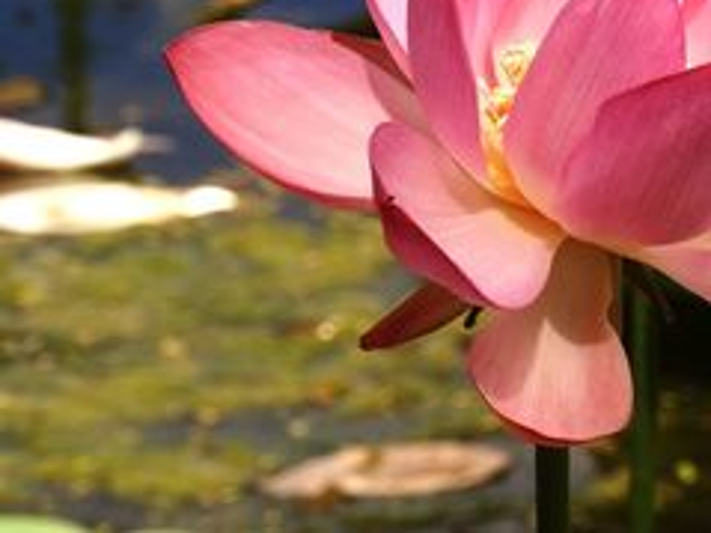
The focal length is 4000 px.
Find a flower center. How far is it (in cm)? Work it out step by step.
Pixel: (498, 114)
Opposite edges: (498, 192), (510, 46)
Size in pixels = √((510 − 498)² + (192 − 46)²) = 146 px
Real size ≈ 3.5 cm
Distance from the camera = focal length × real size ÷ size in pixels = 4000 × 3.5 ÷ 146 = 95.9 cm
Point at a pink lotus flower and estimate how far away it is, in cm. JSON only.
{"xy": [602, 87], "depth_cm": 89.8}
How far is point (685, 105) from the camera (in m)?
0.88
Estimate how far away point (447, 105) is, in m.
0.89
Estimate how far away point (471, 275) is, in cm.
86.7
